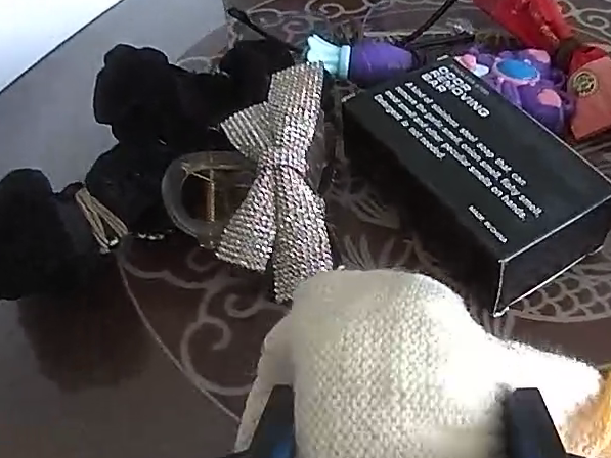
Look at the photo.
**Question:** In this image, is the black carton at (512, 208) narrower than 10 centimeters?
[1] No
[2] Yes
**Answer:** 2

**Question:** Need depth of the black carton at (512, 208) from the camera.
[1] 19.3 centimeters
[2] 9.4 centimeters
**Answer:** 1

